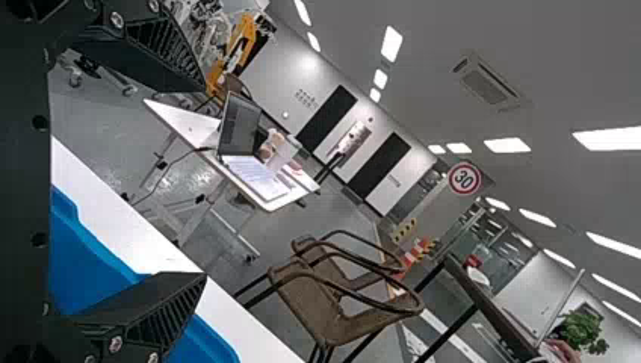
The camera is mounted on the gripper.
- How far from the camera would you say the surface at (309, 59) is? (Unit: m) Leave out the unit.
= 8.07
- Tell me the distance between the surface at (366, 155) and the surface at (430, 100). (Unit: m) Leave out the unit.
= 2.78
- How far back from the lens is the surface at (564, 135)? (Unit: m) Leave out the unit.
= 3.67
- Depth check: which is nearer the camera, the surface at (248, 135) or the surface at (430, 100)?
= surface at (248, 135)
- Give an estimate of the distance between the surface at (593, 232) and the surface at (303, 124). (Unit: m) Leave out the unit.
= 6.21
